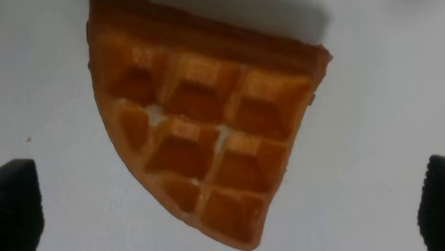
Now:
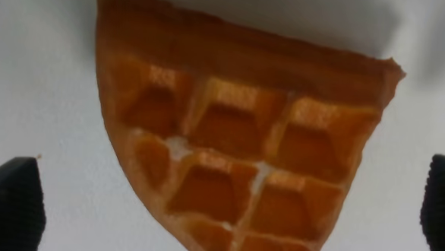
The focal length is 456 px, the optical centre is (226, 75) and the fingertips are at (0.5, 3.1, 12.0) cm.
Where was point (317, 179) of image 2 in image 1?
[267, 139]
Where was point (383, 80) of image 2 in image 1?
[315, 60]
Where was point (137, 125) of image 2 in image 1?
[121, 96]
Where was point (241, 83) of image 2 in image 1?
[205, 60]
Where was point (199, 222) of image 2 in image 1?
[172, 179]
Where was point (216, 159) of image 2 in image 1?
[186, 124]
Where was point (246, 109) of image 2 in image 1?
[209, 85]
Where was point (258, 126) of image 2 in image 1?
[219, 98]
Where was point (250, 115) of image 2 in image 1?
[213, 90]
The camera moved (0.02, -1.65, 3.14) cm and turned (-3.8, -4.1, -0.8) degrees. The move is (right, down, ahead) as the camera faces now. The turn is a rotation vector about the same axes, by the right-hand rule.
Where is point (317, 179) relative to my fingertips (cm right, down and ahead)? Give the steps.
Match in image 1: (267, 139)
Lens distortion: small
Without the rotation = (267, 139) rotated by (3.8, 4.1, 0.8) degrees = (299, 110)
Parallax in y = 110 - 179 = -69 px
Pixels from centre = 110 - 75 = 35 px
Depth = (focal length * move down - pixels from centre * move ahead) / parallax = (456 * (-1.65) - 35 * 3.14) / (-69) = (-752.4 - 109.9) / (-69) = -862.3 / (-69) = 12.5 cm
Right of the camera = (x - centre x) * depth / focal length = (317 - 226) * 12.5 / 456 = 2.5 cm
Down from the camera = (y - centre y) * depth / focal length = (179 - 75) * 12.5 / 456 = 2.9 cm
Offset = (right, down, depth) - fingertips = (2.5, 2.9, 12.5) - (0.5, 3.1, 12.0) = (2.0, -0.2, 0.5) cm
If I closed now, would that point be between the fingertips? maybe
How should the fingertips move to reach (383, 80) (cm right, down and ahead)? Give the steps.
Match in image 1: (315, 60)
Lens distortion: small
Without the rotation = (315, 60) rotated by (3.8, 4.1, 0.8) degrees = (350, 31)
Parallax in y = 31 - 80 = -49 px
Pixels from centre = 31 - 75 = -44 px
Depth = (focal length * move down - pixels from centre * move ahead) / parallax = (456 * (-1.65) - (-44) * 3.14) / (-49) = (-752.4 - (-138.16)) / (-49) = -614.24 / (-49) = 12.5 cm
Right of the camera = (x - centre x) * depth / focal length = (383 - 226) * 12.5 / 456 = 4.3 cm
Down from the camera = (y - centre y) * depth / focal length = (80 - 75) * 12.5 / 456 = 0.1 cm
Offset = (right, down, depth) - fingertips = (4.3, 0.1, 12.5) - (0.5, 3.1, 12.0) = (3.8, -3.0, 0.5) cm
If I closed now, would that point be between the fingertips? no
